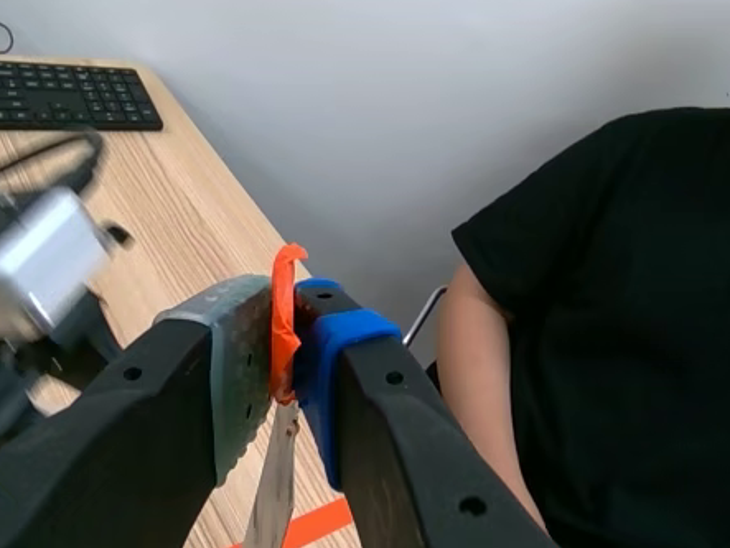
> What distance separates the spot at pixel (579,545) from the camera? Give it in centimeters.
roughly 64.1 cm
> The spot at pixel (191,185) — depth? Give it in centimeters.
roughly 69.1 cm
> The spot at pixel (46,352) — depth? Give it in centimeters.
roughly 25.3 cm
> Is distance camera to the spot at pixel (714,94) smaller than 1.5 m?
yes
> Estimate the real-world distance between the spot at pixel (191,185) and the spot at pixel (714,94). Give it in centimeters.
roughly 62.2 cm
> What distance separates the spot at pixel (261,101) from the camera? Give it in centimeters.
roughly 85.4 cm
